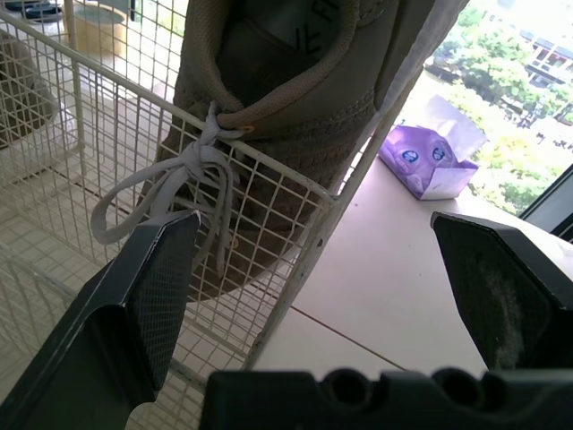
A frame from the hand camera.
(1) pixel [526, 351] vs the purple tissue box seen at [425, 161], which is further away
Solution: the purple tissue box seen at [425, 161]
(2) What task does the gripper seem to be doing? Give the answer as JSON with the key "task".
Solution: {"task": "handling a shoe at a wire rack"}
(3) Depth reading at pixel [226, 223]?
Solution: 14.8 centimeters
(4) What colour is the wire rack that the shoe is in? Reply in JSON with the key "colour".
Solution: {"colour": "white"}
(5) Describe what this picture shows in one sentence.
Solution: A dark two-jawed gripper is near a brown shoe with a pale lace tied in a bow at a wire rack, with a purple package by a bright window behind.
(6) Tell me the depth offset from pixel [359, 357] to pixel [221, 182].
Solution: -16.5 centimeters
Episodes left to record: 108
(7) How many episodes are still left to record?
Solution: 108 episodes
